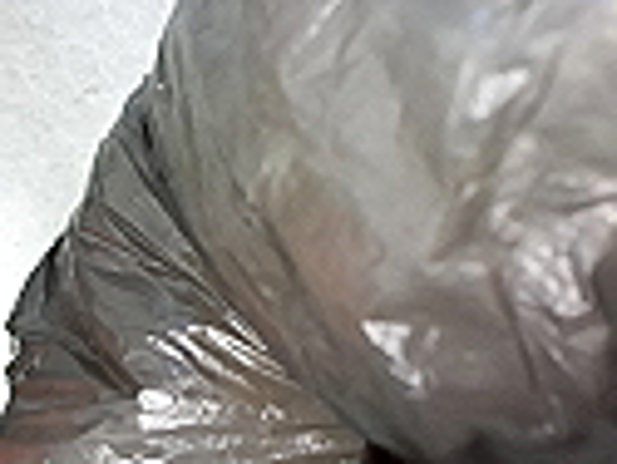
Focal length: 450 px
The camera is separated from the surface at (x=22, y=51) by 60.1 cm.
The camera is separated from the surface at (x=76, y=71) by 61.6 cm.
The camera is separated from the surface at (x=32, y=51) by 60.4 cm.
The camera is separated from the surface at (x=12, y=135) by 59.6 cm.
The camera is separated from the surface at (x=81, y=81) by 61.6 cm.
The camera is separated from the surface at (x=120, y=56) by 62.8 cm.
